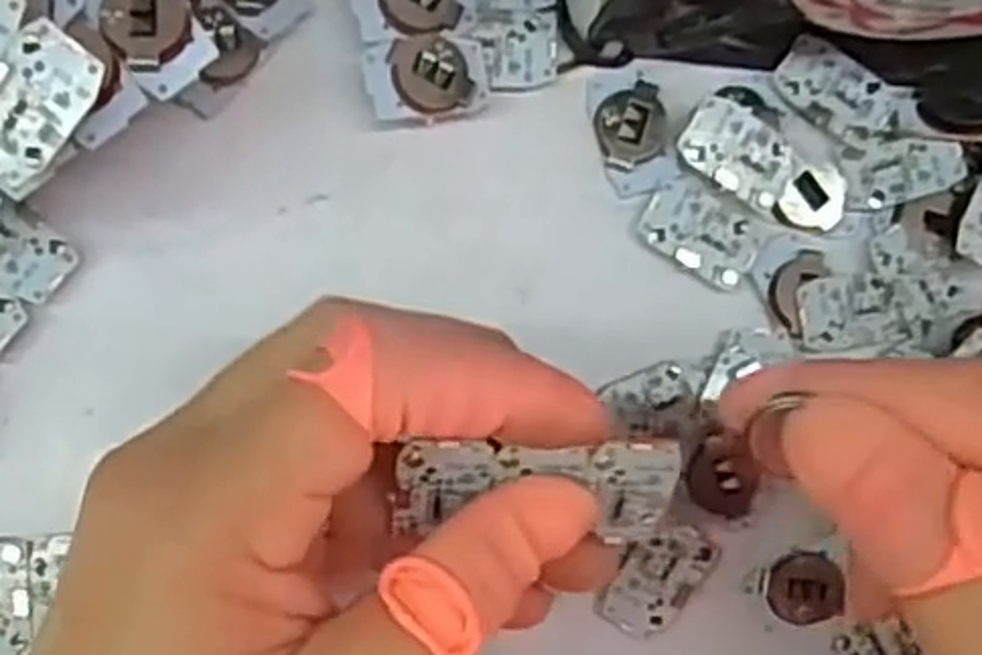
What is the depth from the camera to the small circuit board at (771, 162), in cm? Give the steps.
Opposite edges: (692, 113), (843, 220)
Physical span parallel to the image plane ≈ 4.5 cm
Apparent span = √((843 − 692)² + (220 − 113)²) = 185 px
Focal length ≈ 1140 px
Depth = focal length × physical span / apparent span = 1140 × 4.5 / 185 = 27.7 cm
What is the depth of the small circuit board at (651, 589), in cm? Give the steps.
Opposite edges: (691, 526), (621, 631)
Physical span parallel to the image plane ≈ 3.1 cm
Apparent span = √((691 − 621)² + (631 − 526)²) = 126 px
Depth = focal length × physical span / apparent span = 1140 × 3.1 / 126 = 28.0 cm
